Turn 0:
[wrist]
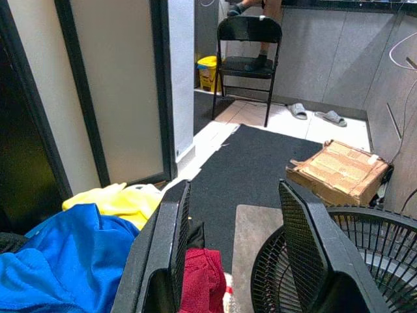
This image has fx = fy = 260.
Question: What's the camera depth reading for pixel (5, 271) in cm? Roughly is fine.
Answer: ~26 cm

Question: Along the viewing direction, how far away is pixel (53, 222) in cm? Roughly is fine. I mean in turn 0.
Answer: ~32 cm

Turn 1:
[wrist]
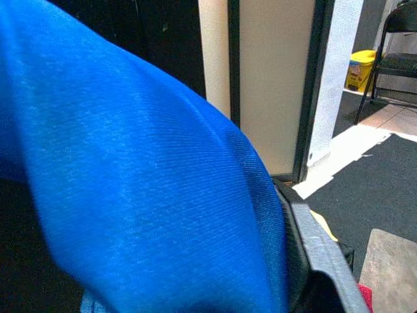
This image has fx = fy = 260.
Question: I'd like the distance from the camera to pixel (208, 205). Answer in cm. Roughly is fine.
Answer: ~6 cm

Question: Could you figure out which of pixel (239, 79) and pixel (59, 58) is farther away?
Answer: pixel (239, 79)

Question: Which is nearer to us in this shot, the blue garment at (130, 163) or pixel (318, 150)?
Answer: the blue garment at (130, 163)

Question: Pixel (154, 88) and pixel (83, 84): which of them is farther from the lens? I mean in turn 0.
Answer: pixel (154, 88)

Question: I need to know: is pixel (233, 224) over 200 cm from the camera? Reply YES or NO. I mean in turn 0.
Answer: NO

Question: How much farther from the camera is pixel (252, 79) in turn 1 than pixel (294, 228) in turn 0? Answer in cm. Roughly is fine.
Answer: 80 cm

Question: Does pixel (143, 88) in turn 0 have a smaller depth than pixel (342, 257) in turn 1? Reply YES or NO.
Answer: NO

